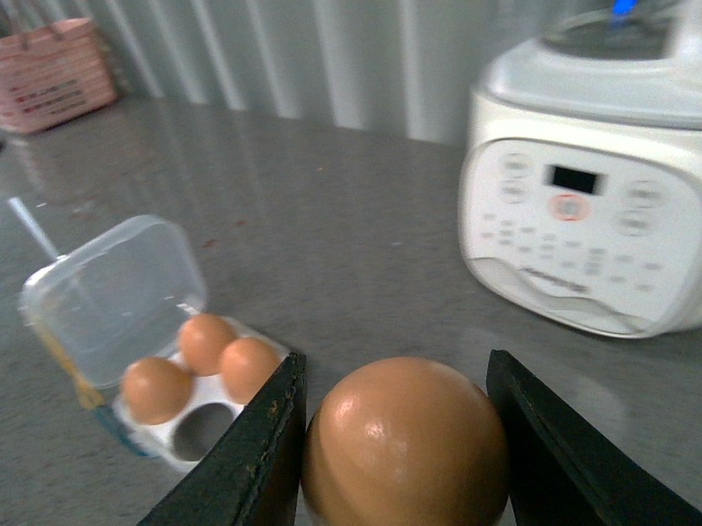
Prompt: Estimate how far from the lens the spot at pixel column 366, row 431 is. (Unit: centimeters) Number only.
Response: 7.7

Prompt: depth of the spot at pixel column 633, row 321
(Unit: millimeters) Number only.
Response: 283

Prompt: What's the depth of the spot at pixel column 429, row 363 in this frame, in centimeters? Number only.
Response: 9.1

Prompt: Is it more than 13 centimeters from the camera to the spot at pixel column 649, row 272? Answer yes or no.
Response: Yes.

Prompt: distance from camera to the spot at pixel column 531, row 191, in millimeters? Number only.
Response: 279

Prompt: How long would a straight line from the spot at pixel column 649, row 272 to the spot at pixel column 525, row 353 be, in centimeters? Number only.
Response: 9.4

